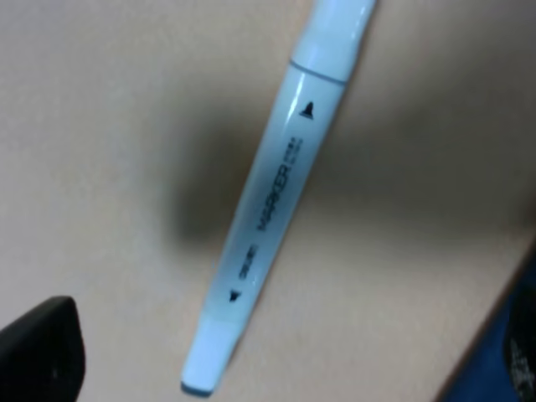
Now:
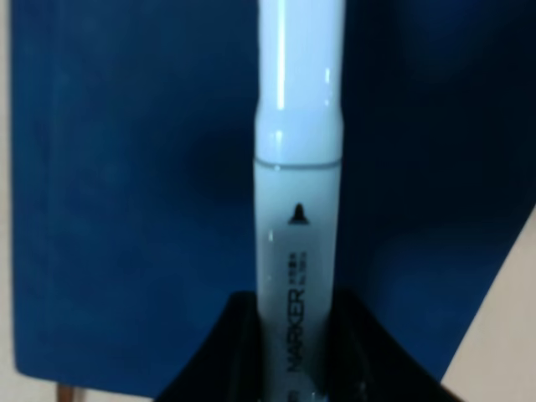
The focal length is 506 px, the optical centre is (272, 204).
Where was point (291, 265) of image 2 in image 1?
moved
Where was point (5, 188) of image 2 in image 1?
out of view
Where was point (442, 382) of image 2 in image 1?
out of view
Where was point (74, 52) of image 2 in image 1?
out of view
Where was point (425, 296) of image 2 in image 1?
out of view
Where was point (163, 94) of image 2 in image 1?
out of view
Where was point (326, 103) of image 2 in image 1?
moved
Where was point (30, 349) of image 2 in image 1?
out of view
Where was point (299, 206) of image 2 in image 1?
moved
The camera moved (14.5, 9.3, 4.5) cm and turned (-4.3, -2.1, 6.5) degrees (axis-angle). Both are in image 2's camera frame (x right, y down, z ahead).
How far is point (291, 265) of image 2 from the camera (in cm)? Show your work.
In image 1: it moved, so can't triangulate
Depth by eye ≈ 9.5 cm
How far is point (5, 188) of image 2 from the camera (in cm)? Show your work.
In image 1: out of view, so can't triangulate
Depth by eye ≈ 16.2 cm
